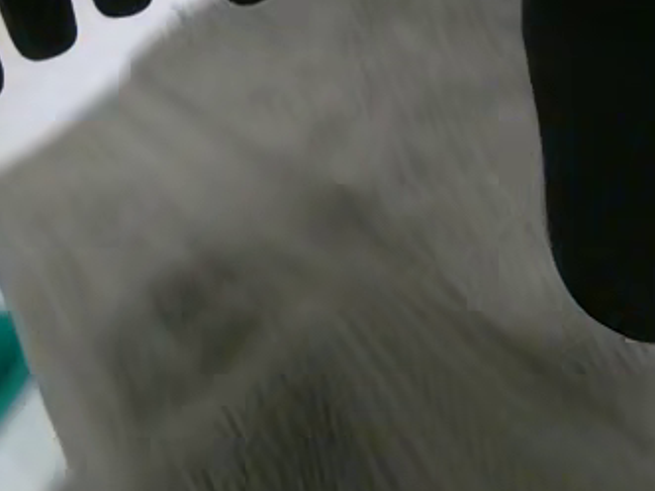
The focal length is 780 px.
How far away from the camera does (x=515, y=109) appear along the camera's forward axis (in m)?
0.236

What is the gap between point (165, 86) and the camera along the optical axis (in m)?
0.328

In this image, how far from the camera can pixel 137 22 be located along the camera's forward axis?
0.412 metres

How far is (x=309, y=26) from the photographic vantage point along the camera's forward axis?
1.023 feet

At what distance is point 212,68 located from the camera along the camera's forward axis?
32.0cm

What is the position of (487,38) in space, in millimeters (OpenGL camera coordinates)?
(53, 70, -265)

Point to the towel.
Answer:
(404, 396)

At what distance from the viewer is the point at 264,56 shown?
307 mm

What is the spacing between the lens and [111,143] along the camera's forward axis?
1.022 ft

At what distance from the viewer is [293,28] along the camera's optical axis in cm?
31.6
